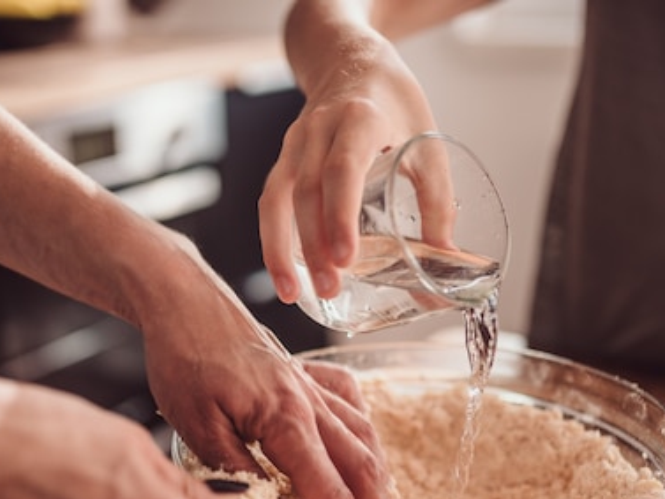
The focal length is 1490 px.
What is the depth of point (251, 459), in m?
0.796
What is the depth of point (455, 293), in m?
0.776
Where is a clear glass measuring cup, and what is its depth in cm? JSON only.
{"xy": [418, 240], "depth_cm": 80.8}
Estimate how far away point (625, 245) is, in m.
1.193
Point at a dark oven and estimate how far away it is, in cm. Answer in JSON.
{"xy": [163, 182], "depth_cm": 175.2}
